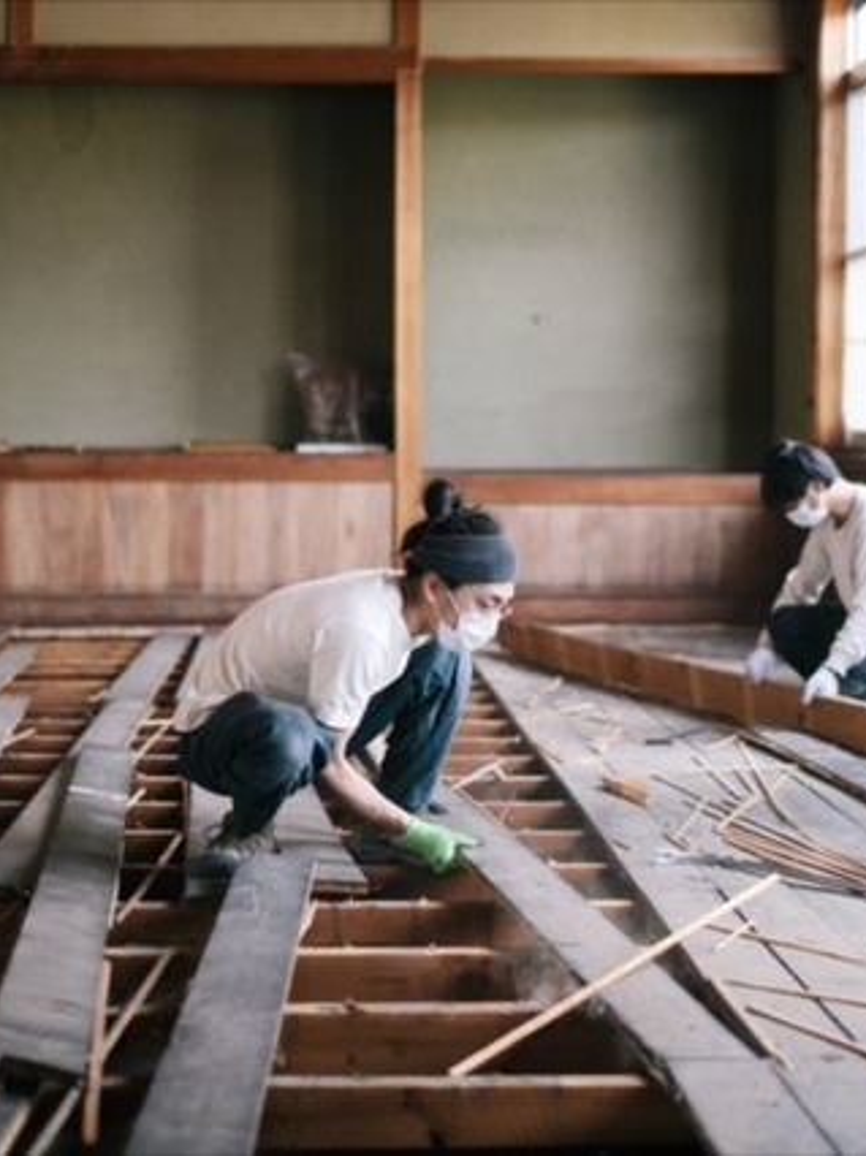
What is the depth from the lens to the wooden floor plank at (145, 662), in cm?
702.7
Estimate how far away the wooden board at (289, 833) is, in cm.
413.3
